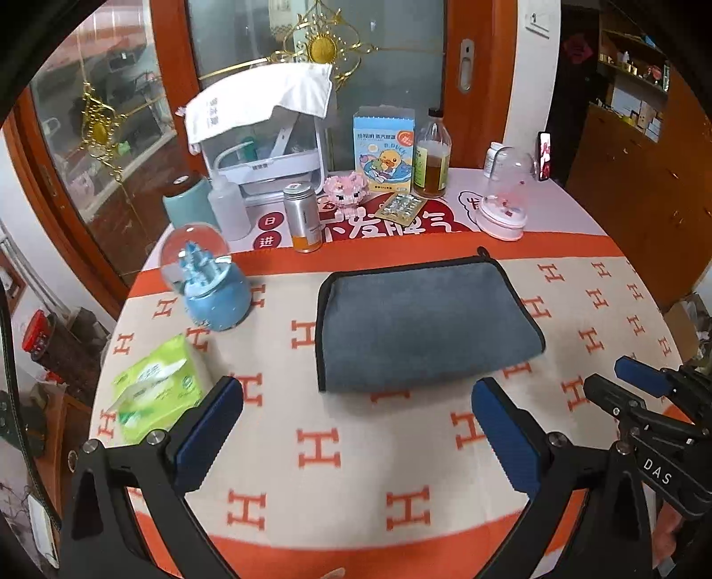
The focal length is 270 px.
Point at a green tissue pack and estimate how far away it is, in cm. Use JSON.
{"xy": [171, 381], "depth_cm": 25.2}
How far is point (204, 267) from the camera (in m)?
0.312
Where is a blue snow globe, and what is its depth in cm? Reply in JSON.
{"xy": [199, 270], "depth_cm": 30.7}
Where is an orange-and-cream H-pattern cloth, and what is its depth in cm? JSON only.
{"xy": [379, 485], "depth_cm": 23.8}
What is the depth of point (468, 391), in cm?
29.6
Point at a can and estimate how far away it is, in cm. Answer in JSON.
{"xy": [300, 197], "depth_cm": 38.1}
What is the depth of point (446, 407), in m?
0.287
